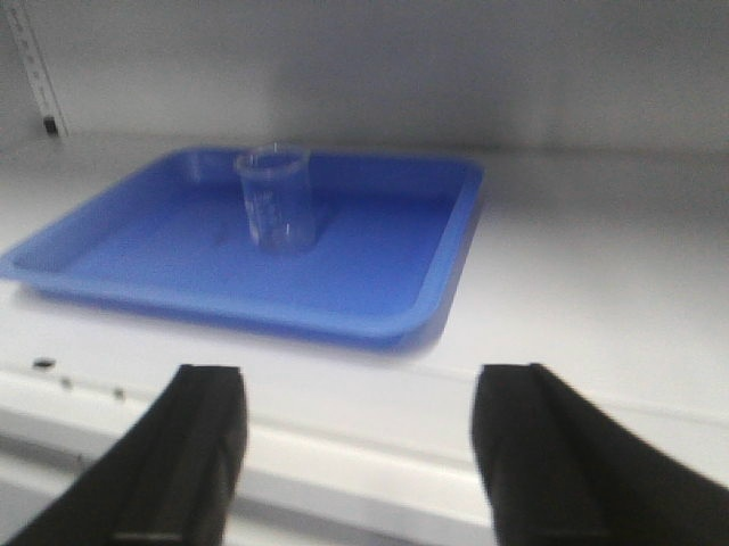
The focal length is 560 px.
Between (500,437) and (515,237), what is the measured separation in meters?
0.370

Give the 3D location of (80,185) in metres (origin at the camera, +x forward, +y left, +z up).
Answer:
(0.616, 0.307, 0.075)

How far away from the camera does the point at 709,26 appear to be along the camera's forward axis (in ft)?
1.665

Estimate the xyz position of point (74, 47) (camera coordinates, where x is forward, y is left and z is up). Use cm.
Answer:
(72.5, 36.8, 26.5)

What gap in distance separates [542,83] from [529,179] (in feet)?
0.353

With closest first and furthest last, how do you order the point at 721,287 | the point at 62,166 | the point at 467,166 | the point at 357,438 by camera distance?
the point at 357,438, the point at 721,287, the point at 467,166, the point at 62,166

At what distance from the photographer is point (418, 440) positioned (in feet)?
0.943

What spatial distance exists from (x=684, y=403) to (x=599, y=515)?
0.257 metres

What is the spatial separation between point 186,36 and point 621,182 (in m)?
0.506

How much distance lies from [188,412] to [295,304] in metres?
0.299

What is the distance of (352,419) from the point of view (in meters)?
0.302

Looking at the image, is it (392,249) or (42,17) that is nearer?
(392,249)

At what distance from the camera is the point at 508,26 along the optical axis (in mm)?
558

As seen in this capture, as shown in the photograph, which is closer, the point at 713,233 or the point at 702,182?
the point at 713,233

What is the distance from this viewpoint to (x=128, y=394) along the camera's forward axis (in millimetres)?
332

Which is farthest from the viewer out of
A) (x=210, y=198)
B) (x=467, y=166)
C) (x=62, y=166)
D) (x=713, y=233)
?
(x=62, y=166)

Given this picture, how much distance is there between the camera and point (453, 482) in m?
0.267

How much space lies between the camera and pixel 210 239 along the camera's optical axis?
482 mm

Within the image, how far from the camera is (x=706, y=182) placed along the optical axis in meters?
0.509

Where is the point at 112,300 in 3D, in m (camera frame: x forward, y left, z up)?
(0.385, 0.170, -0.031)

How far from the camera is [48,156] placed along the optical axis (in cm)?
70.5

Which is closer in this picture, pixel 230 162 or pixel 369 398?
pixel 369 398

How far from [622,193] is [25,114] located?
75.1cm
